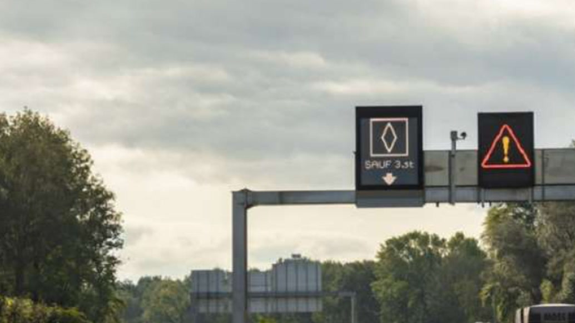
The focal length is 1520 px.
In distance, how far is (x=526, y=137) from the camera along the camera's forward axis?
1683 inches

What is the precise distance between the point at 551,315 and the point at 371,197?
123 ft

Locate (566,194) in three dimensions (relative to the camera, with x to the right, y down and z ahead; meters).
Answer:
(8.09, 0.97, 44.27)

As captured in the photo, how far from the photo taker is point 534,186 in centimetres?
4350

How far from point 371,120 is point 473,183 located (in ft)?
11.2

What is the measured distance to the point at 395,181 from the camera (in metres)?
43.4

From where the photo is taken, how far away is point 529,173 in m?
42.8

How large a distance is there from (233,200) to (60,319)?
22.2 feet

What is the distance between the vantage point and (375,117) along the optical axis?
142 feet

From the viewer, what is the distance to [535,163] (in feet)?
144

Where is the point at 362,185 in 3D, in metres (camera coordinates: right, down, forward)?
(2.14, 0.70, 43.19)

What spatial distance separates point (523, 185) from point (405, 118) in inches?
152

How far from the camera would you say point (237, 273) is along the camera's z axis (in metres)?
43.1

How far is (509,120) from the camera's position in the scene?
4270cm

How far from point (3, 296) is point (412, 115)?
683 inches

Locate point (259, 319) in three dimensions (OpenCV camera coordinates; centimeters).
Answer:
(-111, 628, 6004)

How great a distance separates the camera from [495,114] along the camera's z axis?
42.5 meters
